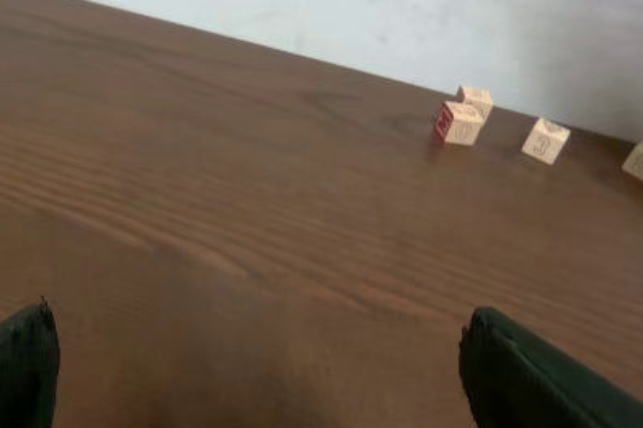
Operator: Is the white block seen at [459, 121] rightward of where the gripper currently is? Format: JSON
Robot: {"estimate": true}
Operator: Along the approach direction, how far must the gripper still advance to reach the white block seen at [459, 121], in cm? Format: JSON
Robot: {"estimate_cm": 38.5}
